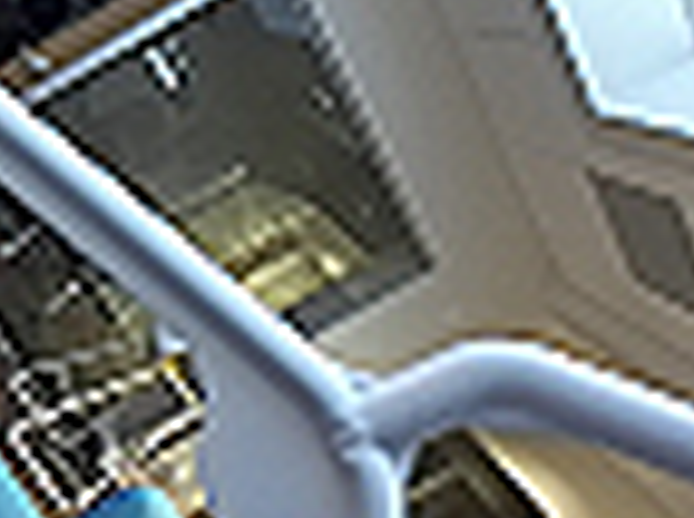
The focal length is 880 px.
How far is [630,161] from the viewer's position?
351.5cm

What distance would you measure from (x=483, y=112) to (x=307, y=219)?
37.80 inches

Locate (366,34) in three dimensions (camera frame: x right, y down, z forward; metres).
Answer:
(0.076, -1.047, 4.178)

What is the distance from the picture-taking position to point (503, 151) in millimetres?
4404

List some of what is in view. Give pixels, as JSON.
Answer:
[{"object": "hanger", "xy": [151, 288]}]

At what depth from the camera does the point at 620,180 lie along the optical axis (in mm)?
3646

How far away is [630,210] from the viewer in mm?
3674

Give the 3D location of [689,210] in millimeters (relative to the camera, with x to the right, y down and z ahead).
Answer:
(1142, -170, 3331)

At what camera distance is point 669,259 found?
361.1cm

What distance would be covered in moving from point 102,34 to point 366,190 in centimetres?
146.1

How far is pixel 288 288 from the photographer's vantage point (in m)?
4.352

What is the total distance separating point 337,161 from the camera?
14.116 feet

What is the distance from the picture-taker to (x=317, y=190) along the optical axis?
4.307m
